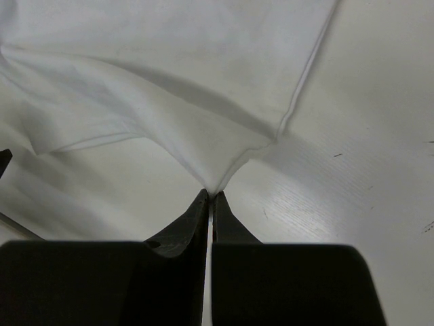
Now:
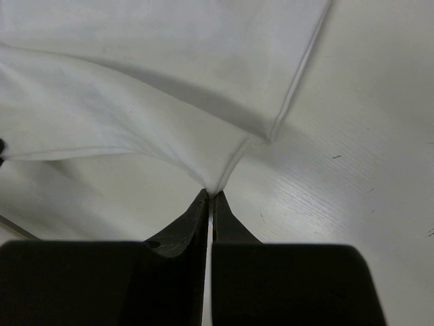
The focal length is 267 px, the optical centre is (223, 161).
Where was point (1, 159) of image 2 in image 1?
[10, 154]
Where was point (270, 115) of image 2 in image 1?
[277, 114]
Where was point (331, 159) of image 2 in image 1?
[333, 157]
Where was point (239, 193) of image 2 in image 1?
[243, 191]
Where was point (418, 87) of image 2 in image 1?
[415, 89]
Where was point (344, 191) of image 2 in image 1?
[345, 189]
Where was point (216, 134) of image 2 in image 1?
[223, 132]
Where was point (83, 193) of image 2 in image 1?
[87, 191]
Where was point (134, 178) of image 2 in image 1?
[140, 176]
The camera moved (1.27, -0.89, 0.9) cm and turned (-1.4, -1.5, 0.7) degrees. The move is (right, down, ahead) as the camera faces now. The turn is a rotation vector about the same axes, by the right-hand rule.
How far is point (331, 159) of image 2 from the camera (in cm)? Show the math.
Same point in image 1: (333, 157)
Lens distortion: small
Without the rotation = (333, 157) rotated by (1.4, 1.5, -0.7) degrees = (341, 149)
Disparity in x = 341 - 331 = 10 px
Pixels from centre = 341 - 223 = 118 px
Depth = (focal length * move right - pixels from centre * move ahead) / disparity = (267 * 1.27 - 118 * 0.9) / 10 = (339.09 - 106.2) / 10 = 232.89 / 10 = 23.3 cm
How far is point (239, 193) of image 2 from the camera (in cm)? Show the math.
Same point in image 1: (243, 191)
Lens distortion: small
Without the rotation = (243, 191) rotated by (1.4, 1.5, -0.7) degrees = (250, 184)
Disparity in x = 250 - 239 = 11 px
Pixels from centre = 250 - 223 = 27 px
Depth = (focal length * move right - pixels from centre * move ahead) / disparity = (267 * 1.27 - 27 * 0.9) / 11 = (339.09 - 24.3) / 11 = 314.79 / 11 = 28.6 cm
